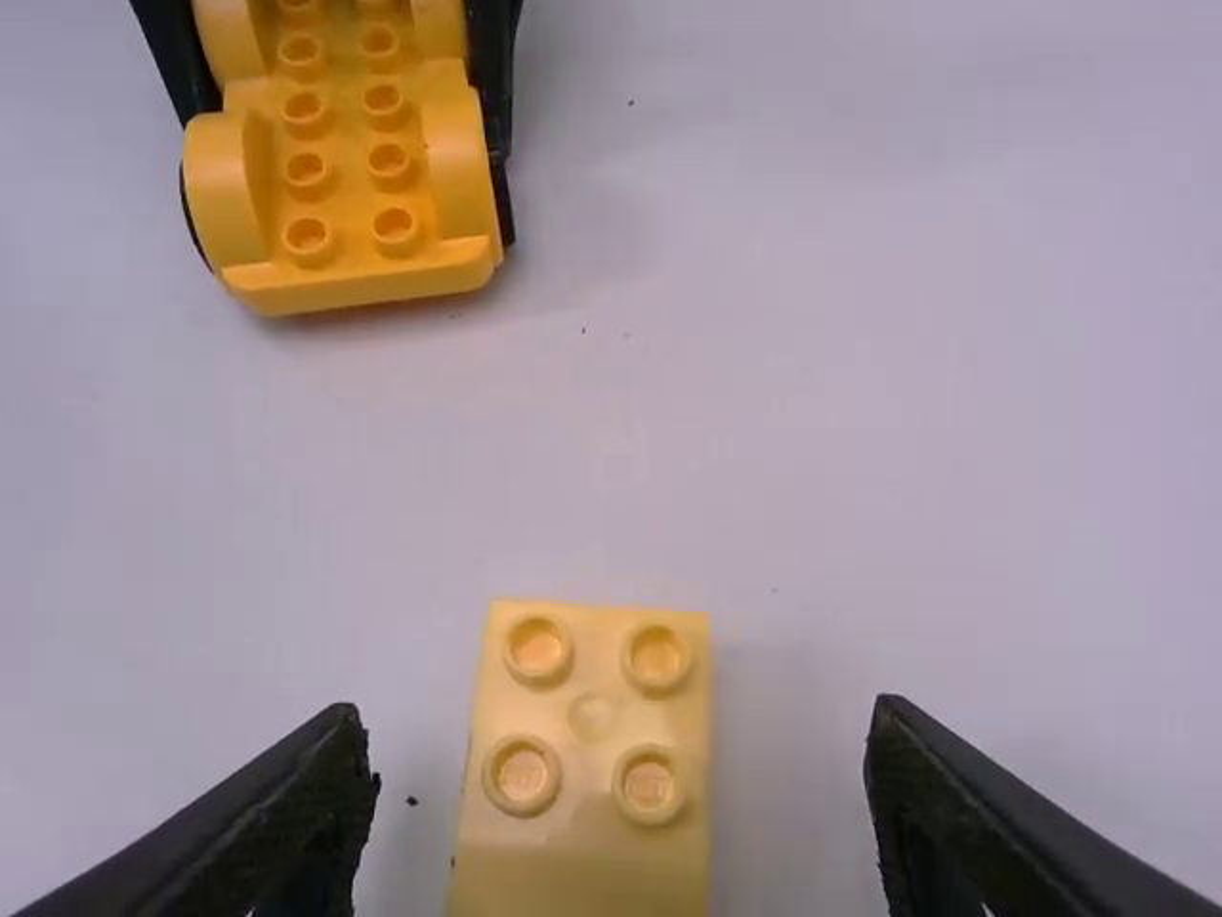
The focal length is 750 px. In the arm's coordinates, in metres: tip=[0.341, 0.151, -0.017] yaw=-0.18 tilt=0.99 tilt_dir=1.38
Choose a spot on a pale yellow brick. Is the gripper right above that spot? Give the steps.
Pale yellow brick: at (587, 763)
Going straight down, the gripper lands at: (618, 746)
Offset right in the image ≈ -0.005 m
Offset up in the image ≈ -0.003 m
Image right, in the arm's axes = (cos(yaw), sin(yaw)) = (cos(-0.18), sin(-0.18)) = (0.984, -0.179)
Image up, in the arm's axes = (-sin(yaw), cos(yaw)) = (0.179, 0.984)
Move = offset right × image right + offset up × image up = -0.005 × (0.984, -0.179) + (-0.003) × (0.179, 0.984) = (-0.005, -0.002) m
Goal = tip + move = (0.341, 0.151) + (-0.005, -0.002) = (0.336, 0.149) m
Length of the move = √((-0.005)² + (-0.002)²) = 0.005 m
Lined up (within 0.02 m)? 0.005 < 0.02, so yes
